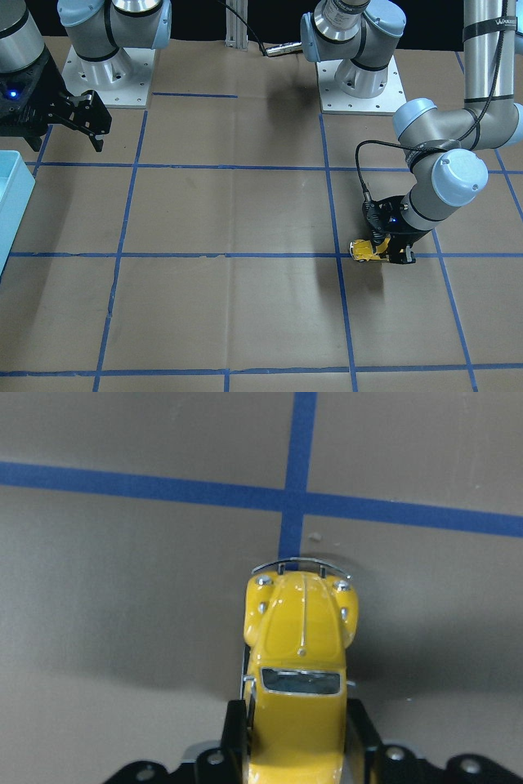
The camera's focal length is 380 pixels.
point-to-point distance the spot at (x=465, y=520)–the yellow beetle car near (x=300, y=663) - 10.7 cm
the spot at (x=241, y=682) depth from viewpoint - 18.0 cm
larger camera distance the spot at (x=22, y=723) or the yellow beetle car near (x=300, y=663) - The spot at (x=22, y=723)
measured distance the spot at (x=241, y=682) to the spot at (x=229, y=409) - 12.5 cm
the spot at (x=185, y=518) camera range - 17.2 cm
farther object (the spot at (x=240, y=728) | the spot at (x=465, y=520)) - The spot at (x=465, y=520)
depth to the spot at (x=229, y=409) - 16.8 cm
